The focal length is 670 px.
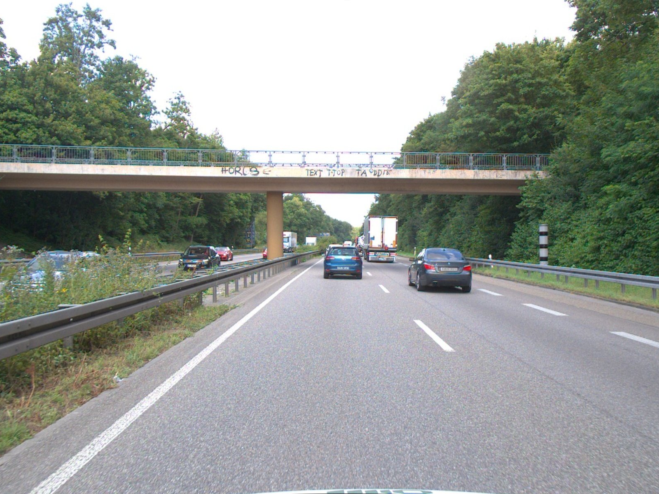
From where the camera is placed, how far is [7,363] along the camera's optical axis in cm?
665

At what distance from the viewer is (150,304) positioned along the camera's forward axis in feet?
34.1

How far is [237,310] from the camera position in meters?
15.1

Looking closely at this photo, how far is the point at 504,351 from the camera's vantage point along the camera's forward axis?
32.0ft

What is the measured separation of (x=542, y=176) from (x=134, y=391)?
1505 inches

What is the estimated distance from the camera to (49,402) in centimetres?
613

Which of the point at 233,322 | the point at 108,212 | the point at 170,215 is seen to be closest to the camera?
the point at 233,322

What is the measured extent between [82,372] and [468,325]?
7790mm

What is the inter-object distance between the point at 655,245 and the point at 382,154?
70.4ft

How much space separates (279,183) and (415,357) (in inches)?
1357

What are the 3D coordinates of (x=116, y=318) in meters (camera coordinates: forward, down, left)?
(8.79, 0.89, 2.79)

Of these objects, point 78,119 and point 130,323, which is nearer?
point 130,323

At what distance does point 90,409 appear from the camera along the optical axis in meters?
6.03

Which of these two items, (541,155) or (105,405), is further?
(541,155)

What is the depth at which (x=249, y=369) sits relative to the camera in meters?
8.08

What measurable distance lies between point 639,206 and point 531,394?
2104cm

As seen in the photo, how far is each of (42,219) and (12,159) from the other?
4441mm

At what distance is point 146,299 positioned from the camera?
10.3 m

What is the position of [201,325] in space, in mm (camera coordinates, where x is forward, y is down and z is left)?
(12054, 1342, 2301)

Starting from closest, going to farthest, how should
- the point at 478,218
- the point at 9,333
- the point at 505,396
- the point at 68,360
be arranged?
the point at 9,333 < the point at 505,396 < the point at 68,360 < the point at 478,218

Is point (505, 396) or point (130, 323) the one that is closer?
point (505, 396)

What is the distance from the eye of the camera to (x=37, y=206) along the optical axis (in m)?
47.1

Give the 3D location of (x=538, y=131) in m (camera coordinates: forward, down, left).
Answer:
(47.40, -7.93, -15.04)
